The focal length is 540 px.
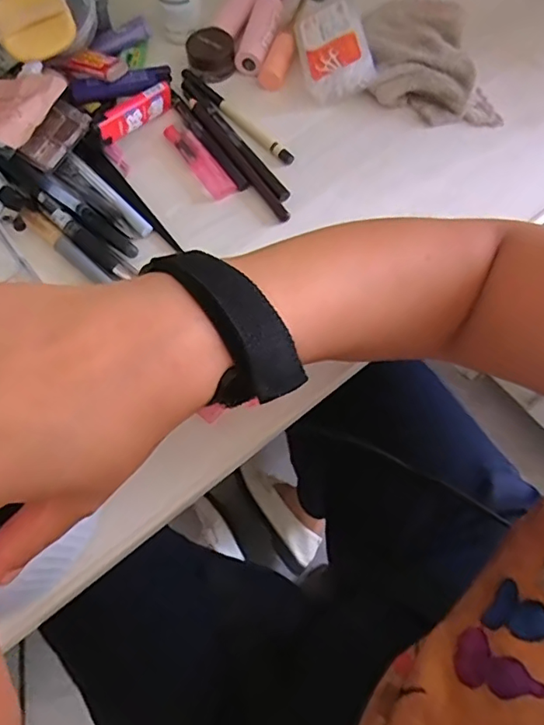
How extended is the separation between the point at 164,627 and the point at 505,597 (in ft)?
1.143

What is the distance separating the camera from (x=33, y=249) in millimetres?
368

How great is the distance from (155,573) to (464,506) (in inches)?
11.55

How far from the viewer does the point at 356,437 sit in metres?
0.570

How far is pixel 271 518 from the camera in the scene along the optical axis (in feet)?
3.263

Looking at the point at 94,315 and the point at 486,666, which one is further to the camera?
the point at 486,666

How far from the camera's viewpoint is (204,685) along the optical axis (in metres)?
0.466

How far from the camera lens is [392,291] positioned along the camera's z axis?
241mm

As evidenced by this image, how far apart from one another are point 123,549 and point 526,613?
0.660 feet

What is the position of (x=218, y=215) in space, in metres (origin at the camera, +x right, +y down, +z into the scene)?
(-0.039, -0.107, 0.385)

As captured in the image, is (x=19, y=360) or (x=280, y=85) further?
(x=280, y=85)

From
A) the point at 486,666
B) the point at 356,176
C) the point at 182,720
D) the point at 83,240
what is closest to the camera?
the point at 486,666

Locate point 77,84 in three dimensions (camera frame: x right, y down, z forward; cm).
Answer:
(-15.4, -21.9, 41.0)

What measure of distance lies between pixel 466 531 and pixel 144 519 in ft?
1.033

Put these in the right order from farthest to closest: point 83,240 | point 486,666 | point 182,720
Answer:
point 182,720, point 83,240, point 486,666

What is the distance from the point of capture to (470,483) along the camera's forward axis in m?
0.521

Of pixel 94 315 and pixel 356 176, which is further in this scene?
pixel 356 176

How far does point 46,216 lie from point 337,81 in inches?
9.56

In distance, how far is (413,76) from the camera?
1.322 ft

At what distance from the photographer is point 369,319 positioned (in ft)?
0.780

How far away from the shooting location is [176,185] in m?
0.392

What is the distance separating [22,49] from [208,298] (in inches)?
12.36

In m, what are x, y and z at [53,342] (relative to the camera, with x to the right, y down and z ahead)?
(-0.070, -0.007, 0.171)
